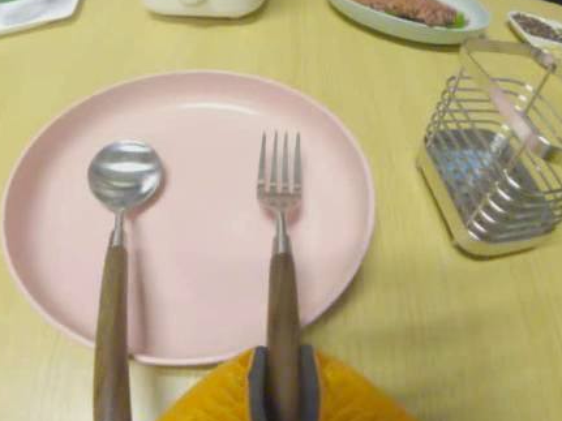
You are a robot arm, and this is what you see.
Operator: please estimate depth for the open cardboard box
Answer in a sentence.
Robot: No open cardboard box in view, so I can't say.
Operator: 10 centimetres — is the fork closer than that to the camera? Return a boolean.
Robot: false
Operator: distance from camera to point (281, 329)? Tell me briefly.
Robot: Somewhere near 15.4 centimetres.
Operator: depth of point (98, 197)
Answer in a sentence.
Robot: Point (98, 197) sits about 22.7 centimetres away.
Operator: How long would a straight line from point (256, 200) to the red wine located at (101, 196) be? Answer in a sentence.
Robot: This photo doesn't show any red wine.
